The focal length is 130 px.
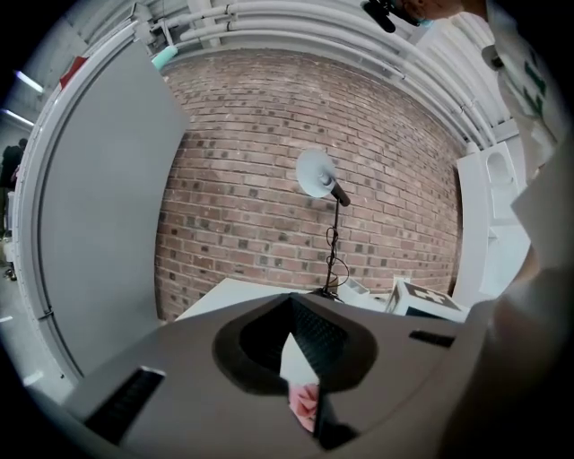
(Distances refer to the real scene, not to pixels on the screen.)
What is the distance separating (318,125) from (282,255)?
2.307 ft

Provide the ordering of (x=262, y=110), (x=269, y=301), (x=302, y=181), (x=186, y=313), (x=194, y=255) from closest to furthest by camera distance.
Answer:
1. (x=269, y=301)
2. (x=186, y=313)
3. (x=302, y=181)
4. (x=194, y=255)
5. (x=262, y=110)

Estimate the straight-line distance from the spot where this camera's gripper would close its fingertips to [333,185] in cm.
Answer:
35.6

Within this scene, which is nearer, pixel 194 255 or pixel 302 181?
pixel 302 181

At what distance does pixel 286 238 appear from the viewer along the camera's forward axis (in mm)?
595

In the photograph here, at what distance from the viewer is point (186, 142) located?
55.7cm

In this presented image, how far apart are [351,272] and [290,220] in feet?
1.296

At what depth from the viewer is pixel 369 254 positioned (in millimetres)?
631

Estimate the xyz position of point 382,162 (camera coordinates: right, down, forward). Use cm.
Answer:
(55.5, -38.3, 65.5)

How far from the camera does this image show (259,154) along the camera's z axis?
0.592 meters

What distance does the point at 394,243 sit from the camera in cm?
64.8

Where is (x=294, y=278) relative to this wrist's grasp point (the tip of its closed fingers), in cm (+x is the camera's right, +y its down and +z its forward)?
(2.2, 17.9, 48.4)

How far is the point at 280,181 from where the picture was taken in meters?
0.598

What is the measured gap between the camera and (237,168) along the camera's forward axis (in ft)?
1.908

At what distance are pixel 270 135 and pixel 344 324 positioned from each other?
2.474 feet

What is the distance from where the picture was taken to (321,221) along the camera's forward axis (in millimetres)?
612

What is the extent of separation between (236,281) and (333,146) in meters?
0.813

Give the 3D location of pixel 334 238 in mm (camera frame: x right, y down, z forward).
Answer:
(186, 46, 528)

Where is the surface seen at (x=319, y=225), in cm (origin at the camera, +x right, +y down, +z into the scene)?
(14.5, -1.0, 61.0)

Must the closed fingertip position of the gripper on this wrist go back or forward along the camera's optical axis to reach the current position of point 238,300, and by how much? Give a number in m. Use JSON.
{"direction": "forward", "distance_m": 0.286}

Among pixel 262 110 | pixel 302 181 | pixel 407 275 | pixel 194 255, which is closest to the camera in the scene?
pixel 302 181

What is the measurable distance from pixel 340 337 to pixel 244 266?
57.8 centimetres

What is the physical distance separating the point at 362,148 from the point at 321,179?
0.475 meters

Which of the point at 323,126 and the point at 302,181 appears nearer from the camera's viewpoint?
the point at 302,181

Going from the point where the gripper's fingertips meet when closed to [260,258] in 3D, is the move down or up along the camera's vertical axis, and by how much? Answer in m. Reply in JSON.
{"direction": "down", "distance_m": 0.084}

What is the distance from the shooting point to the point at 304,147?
61.3cm

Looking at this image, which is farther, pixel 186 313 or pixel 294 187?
pixel 294 187
